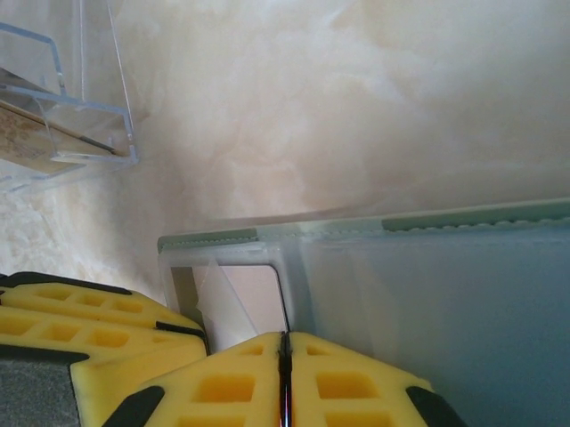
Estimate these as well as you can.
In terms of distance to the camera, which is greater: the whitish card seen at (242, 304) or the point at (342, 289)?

The whitish card seen at (242, 304)

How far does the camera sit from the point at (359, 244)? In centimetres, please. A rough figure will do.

8 centimetres

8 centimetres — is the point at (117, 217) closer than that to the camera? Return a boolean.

False

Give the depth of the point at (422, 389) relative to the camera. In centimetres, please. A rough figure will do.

6 centimetres

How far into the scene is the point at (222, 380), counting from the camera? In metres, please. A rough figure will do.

0.07 metres

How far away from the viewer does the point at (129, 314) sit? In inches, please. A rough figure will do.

4 inches

